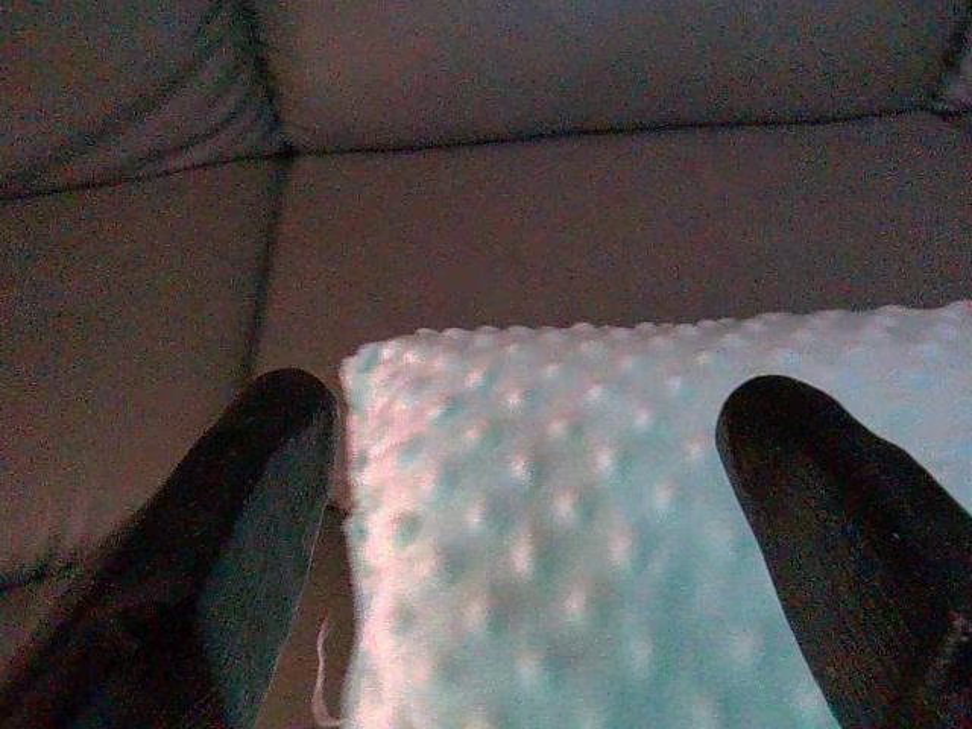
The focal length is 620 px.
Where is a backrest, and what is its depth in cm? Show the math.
Pixel: (372, 75)
Endpoints: (272, 75), (939, 75)
Size in pixels = 939 − 272 = 667 px
Real size ≈ 50.4 cm
Distance from the camera = focal length × real size / size in pixels = 620 × 50.4 / 667 = 46.8 cm
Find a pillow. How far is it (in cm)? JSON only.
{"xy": [558, 565], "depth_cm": 16.3}
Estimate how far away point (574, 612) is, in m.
0.155
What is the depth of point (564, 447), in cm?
18.6
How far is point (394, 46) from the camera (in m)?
0.418
